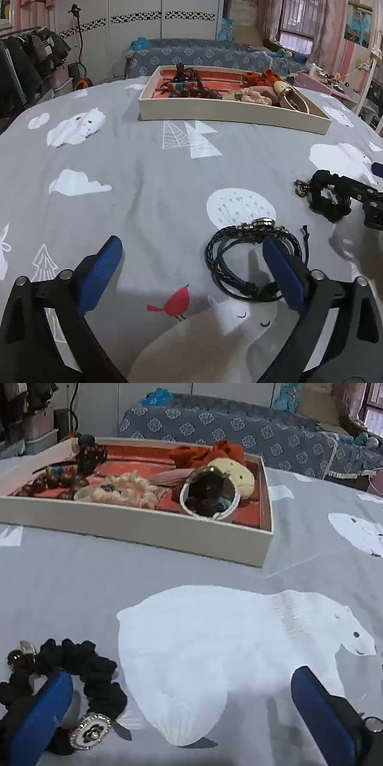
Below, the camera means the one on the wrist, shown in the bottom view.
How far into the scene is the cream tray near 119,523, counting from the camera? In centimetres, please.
21.6 centimetres
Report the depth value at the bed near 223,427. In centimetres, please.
133.5 centimetres
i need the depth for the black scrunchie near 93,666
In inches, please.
4.7 inches
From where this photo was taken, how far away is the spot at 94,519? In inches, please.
8.6 inches
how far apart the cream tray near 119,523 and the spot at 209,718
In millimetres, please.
165 millimetres
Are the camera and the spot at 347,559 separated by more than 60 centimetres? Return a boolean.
false
